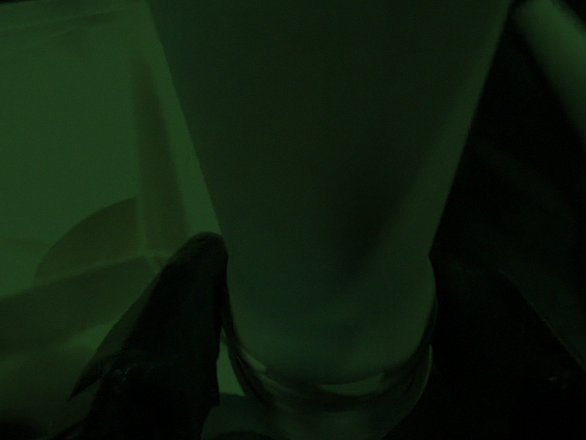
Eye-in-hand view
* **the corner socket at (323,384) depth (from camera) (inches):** 3
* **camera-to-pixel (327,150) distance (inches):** 2
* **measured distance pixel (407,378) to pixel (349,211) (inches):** 2
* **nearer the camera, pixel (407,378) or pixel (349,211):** pixel (349,211)
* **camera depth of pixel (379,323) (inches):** 3
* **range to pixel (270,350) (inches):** 3
